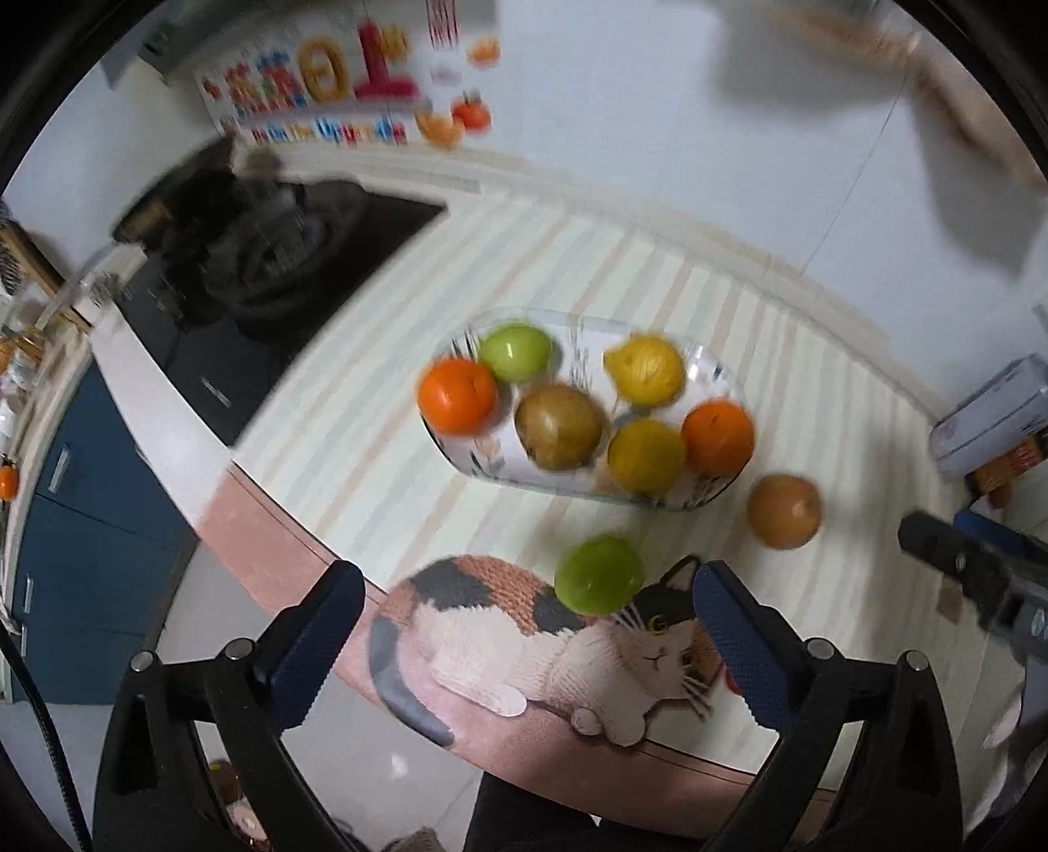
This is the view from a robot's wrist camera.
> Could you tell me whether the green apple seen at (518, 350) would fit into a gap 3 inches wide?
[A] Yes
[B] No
[A] Yes
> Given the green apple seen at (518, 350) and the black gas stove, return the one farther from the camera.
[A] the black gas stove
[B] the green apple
[A] the black gas stove
